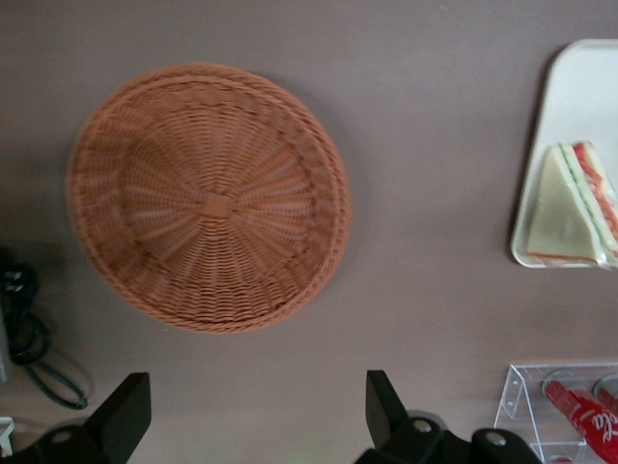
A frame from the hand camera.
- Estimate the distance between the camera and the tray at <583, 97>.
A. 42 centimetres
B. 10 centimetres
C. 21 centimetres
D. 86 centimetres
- A
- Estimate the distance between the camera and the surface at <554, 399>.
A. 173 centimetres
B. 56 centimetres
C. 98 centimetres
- B
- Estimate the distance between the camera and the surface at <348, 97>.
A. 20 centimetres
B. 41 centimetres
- B
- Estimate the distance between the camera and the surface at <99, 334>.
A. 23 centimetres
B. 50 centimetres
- B
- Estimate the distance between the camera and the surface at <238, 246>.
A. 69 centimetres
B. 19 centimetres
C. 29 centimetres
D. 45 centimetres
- D
